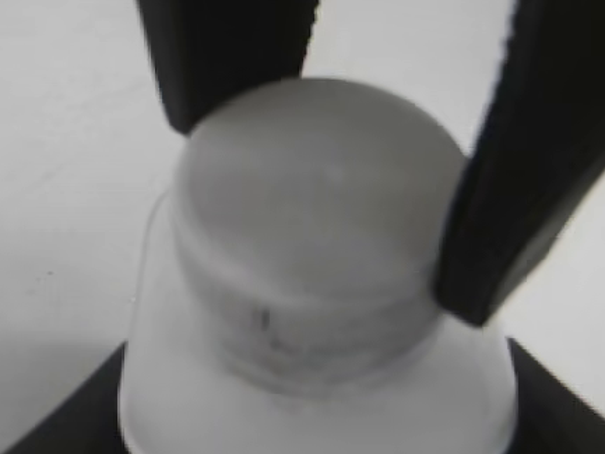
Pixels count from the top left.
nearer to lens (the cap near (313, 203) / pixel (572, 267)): the cap near (313, 203)
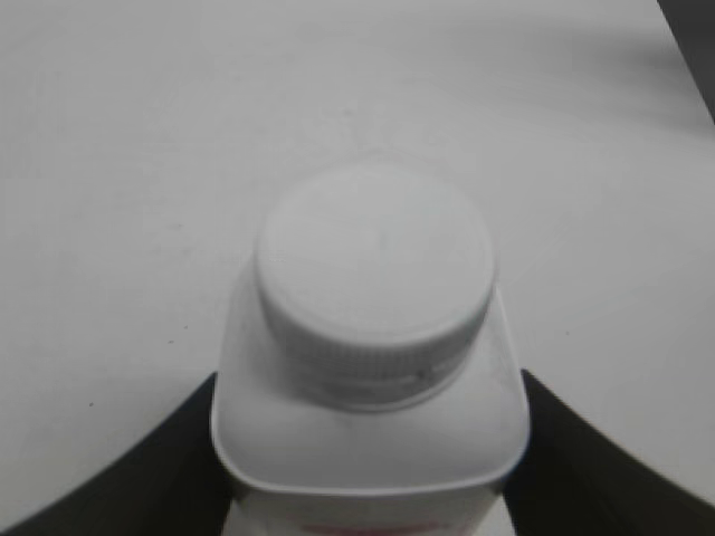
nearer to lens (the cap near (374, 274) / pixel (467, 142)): the cap near (374, 274)
